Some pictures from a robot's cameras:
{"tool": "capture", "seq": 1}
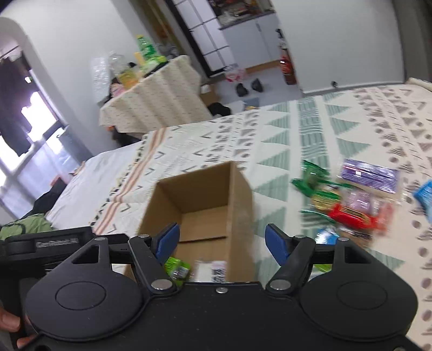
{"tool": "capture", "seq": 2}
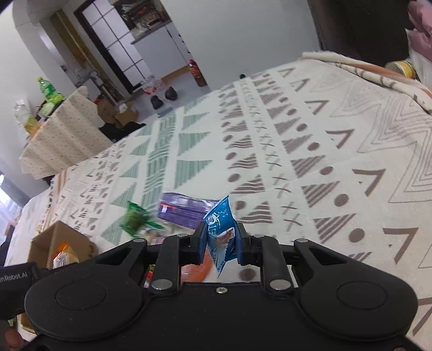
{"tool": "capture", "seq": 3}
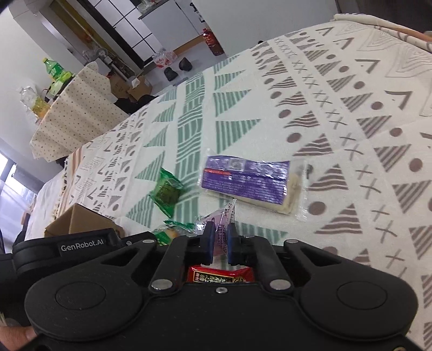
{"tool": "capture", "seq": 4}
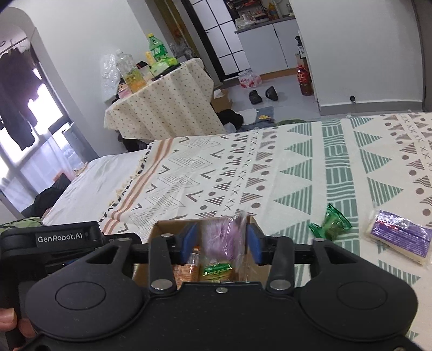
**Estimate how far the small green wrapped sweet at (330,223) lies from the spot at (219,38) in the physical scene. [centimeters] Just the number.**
327.0

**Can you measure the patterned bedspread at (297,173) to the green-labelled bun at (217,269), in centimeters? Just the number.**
25.5

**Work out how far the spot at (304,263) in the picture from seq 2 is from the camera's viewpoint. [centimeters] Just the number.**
7.0

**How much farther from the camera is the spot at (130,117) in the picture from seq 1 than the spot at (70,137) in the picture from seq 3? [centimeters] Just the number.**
18.7

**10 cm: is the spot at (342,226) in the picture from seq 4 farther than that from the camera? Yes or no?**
Yes.

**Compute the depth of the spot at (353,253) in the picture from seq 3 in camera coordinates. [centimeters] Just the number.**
13.6

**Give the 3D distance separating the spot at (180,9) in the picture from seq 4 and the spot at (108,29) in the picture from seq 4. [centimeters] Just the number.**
180.5

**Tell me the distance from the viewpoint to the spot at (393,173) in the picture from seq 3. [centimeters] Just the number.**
14.4

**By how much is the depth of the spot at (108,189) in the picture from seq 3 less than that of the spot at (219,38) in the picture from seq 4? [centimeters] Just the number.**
219.7

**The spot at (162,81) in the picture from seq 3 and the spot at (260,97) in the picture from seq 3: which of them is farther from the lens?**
spot at (162,81) in the picture from seq 3

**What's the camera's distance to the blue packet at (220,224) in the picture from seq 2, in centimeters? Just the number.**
13.8

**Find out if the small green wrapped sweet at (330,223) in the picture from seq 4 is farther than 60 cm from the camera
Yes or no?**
No.

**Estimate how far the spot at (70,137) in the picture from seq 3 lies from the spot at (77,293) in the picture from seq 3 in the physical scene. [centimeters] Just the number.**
97.5

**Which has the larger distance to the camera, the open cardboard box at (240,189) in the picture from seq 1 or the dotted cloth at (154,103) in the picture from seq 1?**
dotted cloth

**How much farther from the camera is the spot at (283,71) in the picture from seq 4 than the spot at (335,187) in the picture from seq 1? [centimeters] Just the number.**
197.4

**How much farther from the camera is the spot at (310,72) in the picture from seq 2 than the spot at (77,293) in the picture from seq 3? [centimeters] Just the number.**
32.1

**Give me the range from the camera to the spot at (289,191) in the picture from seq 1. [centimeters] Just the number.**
34.6

